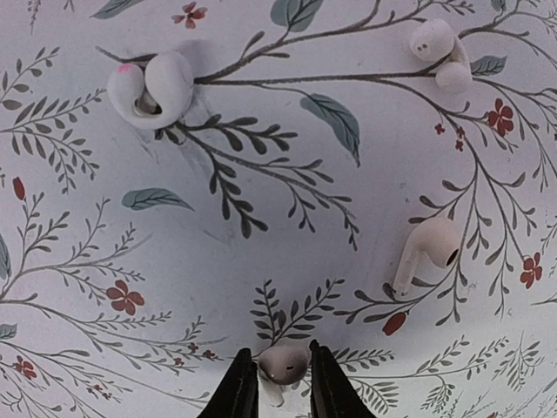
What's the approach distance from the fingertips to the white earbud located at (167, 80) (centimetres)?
about 1.9 centimetres
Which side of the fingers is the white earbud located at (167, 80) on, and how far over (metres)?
left 0.032 metres
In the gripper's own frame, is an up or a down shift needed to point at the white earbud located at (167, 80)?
up
